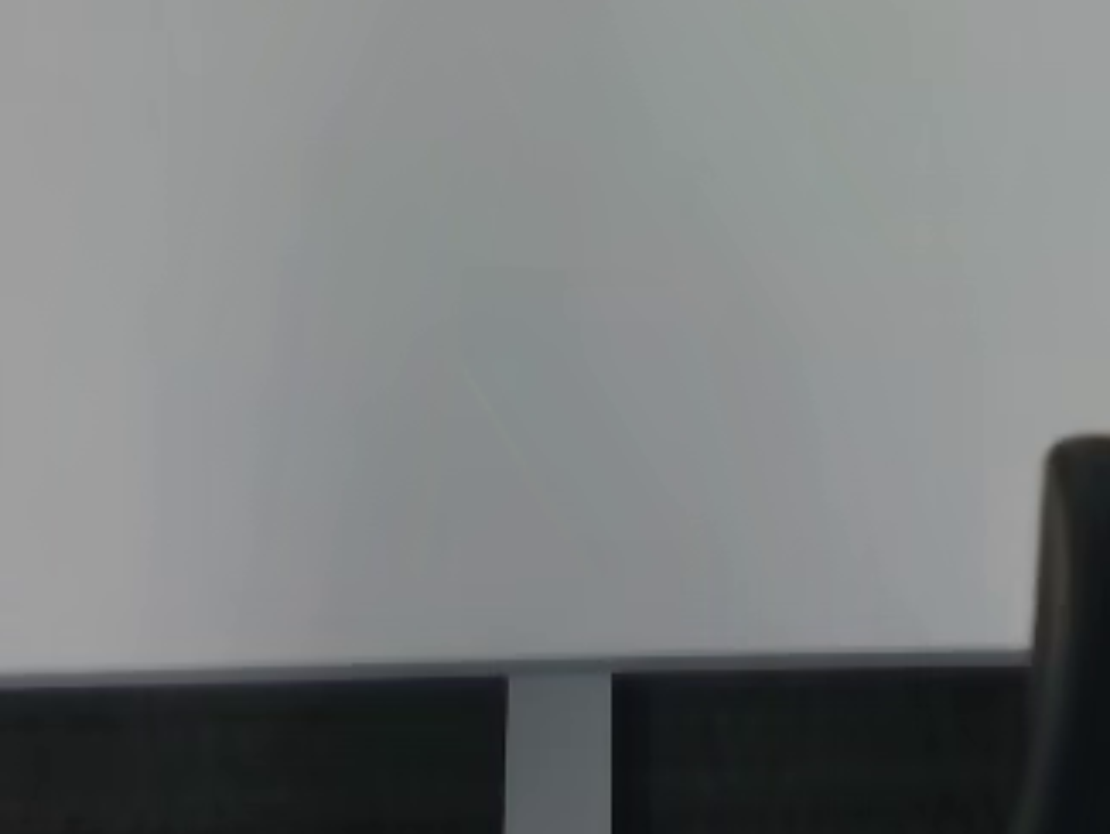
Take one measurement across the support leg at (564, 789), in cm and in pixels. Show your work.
True span ≈ 6.1 cm
Opposite edges: (507, 789), (609, 789)
Span in the image = 609 − 507 = 102 px
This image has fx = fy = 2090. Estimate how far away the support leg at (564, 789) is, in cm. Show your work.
Depth = focal length × true span ÷ span in the image = 2090 × 6.1 ÷ 102 = 125.0 cm
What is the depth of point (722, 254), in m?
0.509
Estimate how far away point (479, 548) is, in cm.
48.2
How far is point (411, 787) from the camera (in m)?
1.272
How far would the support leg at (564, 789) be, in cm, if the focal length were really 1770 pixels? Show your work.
Depth = focal length × true span ÷ span in the image = 1770 × 6.1 ÷ 102 = 105.9 cm
